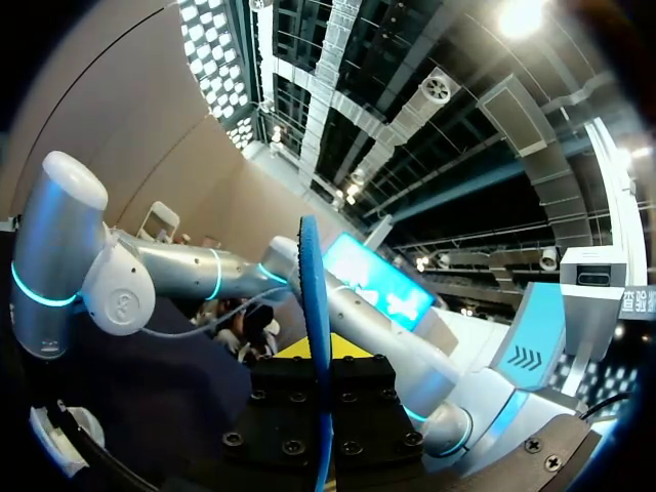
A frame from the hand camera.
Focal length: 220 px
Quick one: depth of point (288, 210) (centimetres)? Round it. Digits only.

229

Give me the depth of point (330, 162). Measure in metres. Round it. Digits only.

8.73

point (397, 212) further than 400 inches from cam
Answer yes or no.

No

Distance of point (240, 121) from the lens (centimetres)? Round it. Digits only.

738

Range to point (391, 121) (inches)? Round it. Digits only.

197

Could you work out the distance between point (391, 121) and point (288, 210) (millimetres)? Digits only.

4694

